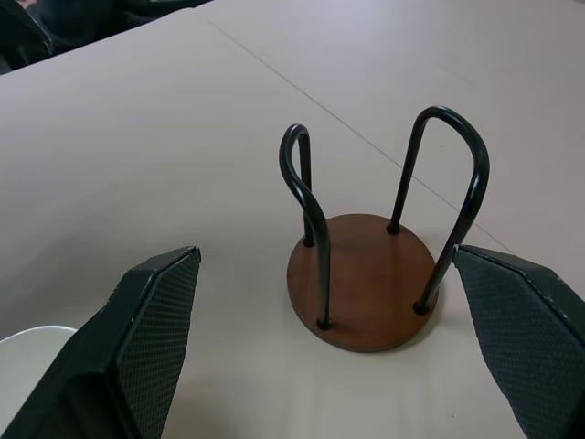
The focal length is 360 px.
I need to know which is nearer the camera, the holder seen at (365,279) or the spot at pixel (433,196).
The holder seen at (365,279)
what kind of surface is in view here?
a plain, pale tabletop
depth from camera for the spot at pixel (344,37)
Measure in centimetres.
46.5 centimeters
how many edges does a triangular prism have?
A triangular prism has nine edges.
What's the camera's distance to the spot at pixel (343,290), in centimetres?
24.4 centimeters
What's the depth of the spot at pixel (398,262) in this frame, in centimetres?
25.6 centimeters
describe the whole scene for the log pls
A wrist or gripper camera looks down at a pale tabletop with a thin seam running across it. Near the middle is a round brown base with two upright black loops, and dark textured gripper fingers come in from both sides. Part of a white object with a curved rim shows at the lower left, and something dark is in the top left corner.
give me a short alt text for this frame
A round brown stand with two black loops sits on a pale surface between dark gripper fingers.
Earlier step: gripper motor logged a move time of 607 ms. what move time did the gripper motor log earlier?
The gripper motor logged a move time of 607 ms.
